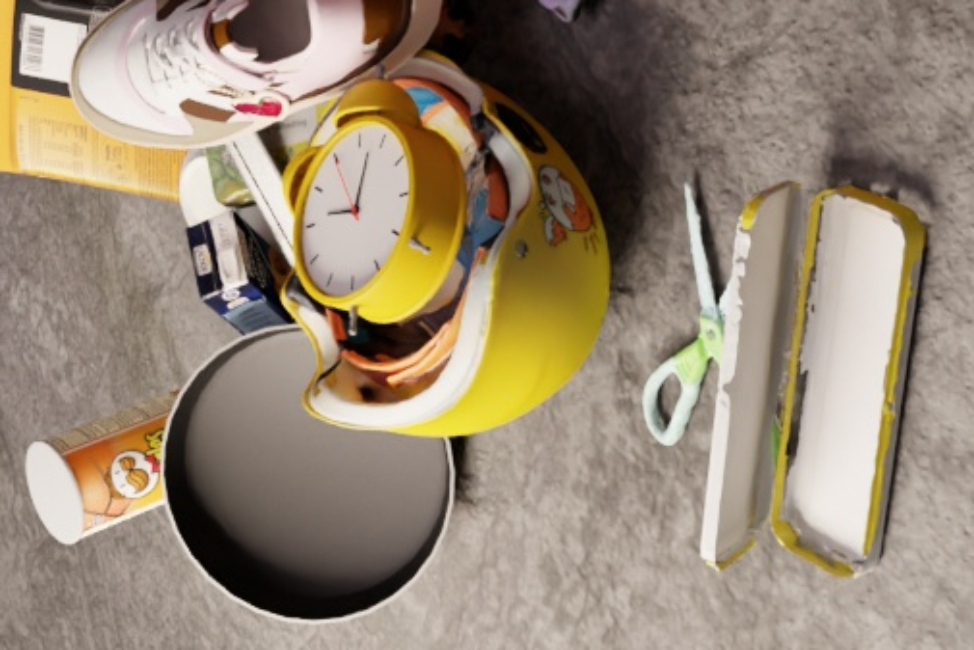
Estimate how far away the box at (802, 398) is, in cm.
90.6
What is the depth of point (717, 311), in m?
0.973
